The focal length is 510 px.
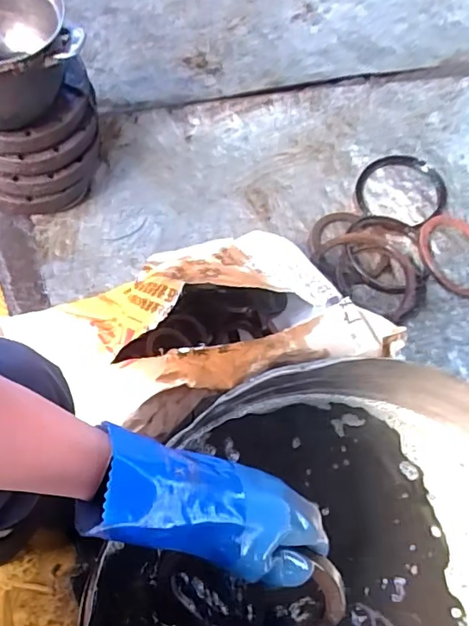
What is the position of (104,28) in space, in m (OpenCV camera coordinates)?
(-0.275, -0.542, 1.130)

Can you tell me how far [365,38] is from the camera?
1283 millimetres

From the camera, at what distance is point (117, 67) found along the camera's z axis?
110.2 centimetres

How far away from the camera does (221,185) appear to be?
1040 mm

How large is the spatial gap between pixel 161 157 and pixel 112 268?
25.0cm

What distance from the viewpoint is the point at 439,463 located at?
1.960 feet

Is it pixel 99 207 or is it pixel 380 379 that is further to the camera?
pixel 99 207

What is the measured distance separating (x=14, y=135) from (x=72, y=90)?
11.1 cm

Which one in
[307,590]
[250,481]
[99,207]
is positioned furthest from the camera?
[99,207]

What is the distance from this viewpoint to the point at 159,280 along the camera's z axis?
0.670 meters

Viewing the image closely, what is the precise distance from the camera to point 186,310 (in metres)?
0.812

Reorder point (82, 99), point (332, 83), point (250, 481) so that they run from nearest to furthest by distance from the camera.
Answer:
1. point (250, 481)
2. point (82, 99)
3. point (332, 83)

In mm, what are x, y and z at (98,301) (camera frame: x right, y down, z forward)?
(-218, -15, 796)

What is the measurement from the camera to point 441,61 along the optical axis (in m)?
1.289

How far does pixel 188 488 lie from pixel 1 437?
12.7cm

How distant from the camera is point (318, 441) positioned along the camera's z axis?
0.566 meters

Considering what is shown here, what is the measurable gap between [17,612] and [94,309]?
0.473 metres

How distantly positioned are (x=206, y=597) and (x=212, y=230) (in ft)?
2.224

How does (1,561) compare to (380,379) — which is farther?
(1,561)

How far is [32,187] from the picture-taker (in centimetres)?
85.4

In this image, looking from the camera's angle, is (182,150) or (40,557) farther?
(182,150)

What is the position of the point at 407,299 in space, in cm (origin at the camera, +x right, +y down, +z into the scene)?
(28.5, -0.7, 100.0)

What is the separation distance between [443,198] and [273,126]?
339 millimetres
